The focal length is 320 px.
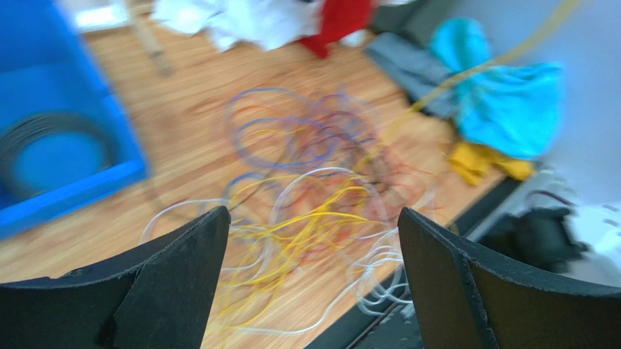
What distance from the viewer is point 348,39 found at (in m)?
0.62

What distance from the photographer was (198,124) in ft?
1.53

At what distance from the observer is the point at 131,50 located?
481 millimetres

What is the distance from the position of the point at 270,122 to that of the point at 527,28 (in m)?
0.53

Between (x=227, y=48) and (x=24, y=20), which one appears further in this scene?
(x=227, y=48)

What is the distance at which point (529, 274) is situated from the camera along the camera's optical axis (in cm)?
7.5

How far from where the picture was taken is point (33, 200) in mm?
310

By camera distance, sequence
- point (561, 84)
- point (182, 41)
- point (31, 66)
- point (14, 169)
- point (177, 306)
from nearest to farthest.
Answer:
point (177, 306) < point (14, 169) < point (31, 66) < point (182, 41) < point (561, 84)

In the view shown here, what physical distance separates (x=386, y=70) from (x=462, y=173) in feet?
0.84

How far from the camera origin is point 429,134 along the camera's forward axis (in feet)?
2.02

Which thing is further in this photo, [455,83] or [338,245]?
[455,83]

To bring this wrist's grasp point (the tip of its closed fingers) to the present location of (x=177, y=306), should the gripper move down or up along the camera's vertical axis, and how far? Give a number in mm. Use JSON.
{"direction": "down", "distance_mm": 20}

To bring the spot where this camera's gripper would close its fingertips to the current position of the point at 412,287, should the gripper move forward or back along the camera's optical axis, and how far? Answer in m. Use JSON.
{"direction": "back", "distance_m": 0.021}

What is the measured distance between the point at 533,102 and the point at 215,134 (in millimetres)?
574

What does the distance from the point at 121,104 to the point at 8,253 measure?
220 mm

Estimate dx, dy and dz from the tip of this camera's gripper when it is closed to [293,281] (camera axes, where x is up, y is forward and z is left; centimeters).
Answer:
(-11.8, 26.4, 2.7)

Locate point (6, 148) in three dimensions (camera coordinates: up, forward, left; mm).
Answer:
(33, 359, 356)

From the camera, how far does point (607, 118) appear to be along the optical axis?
0.57 meters

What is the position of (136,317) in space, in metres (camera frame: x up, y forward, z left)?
(-0.033, 0.073, 0.042)

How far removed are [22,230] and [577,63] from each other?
862mm

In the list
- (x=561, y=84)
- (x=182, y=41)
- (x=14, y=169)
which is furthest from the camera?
(x=561, y=84)

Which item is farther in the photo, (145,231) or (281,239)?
(281,239)

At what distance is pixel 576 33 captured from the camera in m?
0.55

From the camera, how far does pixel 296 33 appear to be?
0.58 m

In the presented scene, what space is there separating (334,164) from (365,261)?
158 millimetres

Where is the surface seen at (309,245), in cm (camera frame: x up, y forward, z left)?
(-9.5, 44.1, 0.7)

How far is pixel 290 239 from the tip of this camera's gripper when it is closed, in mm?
295
